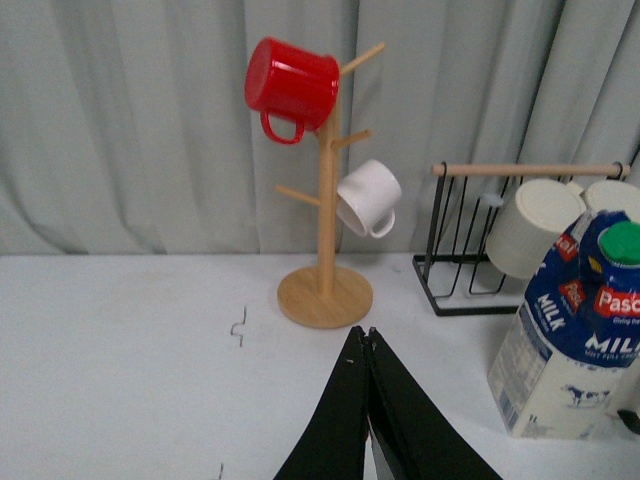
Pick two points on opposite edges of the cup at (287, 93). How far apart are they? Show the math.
Actual size: about 8.7 cm
Opposite edges: (245, 80), (332, 108)
Apparent size = sqrt((332 - 245)^2 + (108 - 80)^2) = 91 px
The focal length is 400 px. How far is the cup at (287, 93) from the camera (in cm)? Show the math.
Distance = focal length * actual size / apparent size = 400 * 8.7 / 91 = 38.2 cm
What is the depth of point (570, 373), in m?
0.30
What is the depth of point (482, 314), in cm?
51.7
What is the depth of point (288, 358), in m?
0.45
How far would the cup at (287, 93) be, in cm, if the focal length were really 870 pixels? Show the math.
Distance = focal length * actual size / apparent size = 870 * 8.7 / 91 = 83.2 cm
